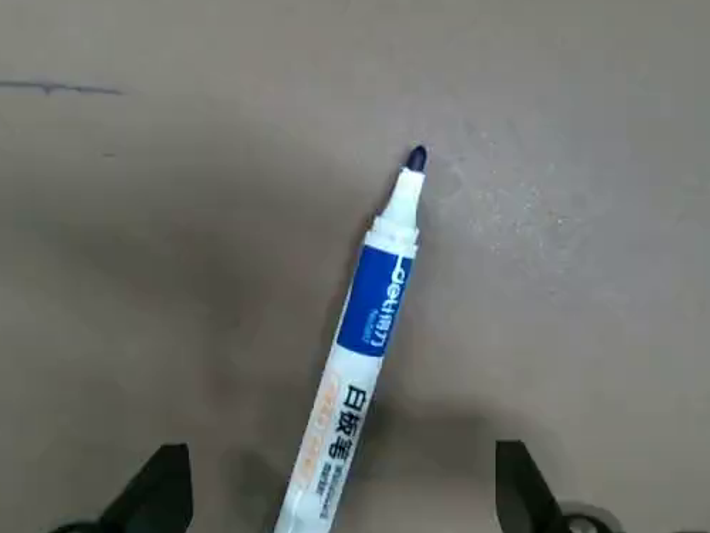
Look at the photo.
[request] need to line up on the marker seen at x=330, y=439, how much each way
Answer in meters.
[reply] 0.005 meters to the left, 0.005 meters up
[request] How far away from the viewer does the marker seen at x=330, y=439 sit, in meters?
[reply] about 0.150 meters
